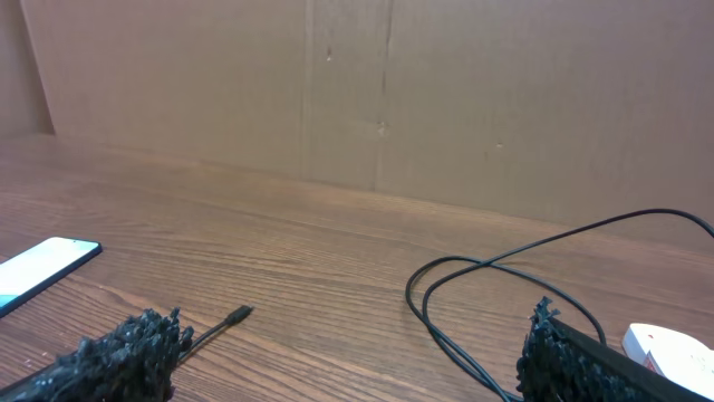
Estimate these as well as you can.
Query: Tell me how far into the scene the surface at (394, 204) sits, measured from the camera. Use cm. Answer in JSON.
Result: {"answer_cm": 61.7}
Query: If I'm looking through this camera, how far away is the surface at (428, 156), in cm? Answer in JSON.
Result: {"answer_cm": 61.7}
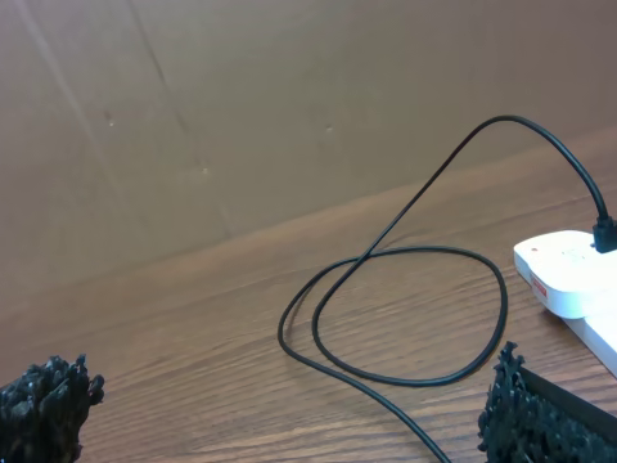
Query: Tell me how far into the scene the surface at (111, 59) sits, measured from the camera. Use cm. Answer in JSON.
Result: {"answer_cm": 55.6}
Query: If I'm looking through this camera, how far away is the surface at (504, 23), in cm? Answer in JSON.
Result: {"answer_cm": 54.4}
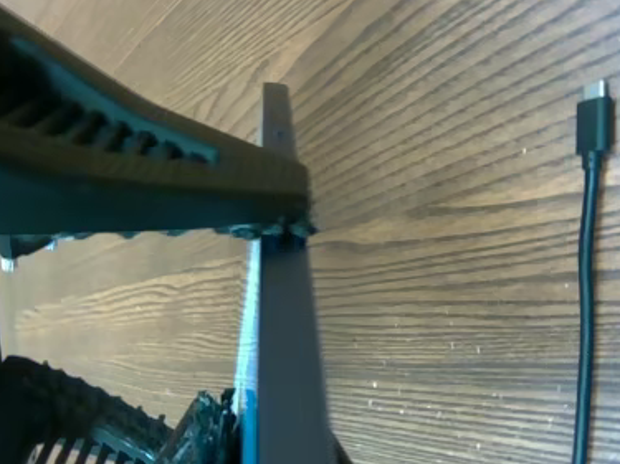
Query: Tell me how far into the scene the surface at (586, 289) sits, measured from the camera. Use cm. Answer in JSON.
Result: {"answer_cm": 21.1}
Query: If I'm looking through this camera, how far away is the surface at (271, 266), in cm? Answer in JSON.
Result: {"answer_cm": 7.8}
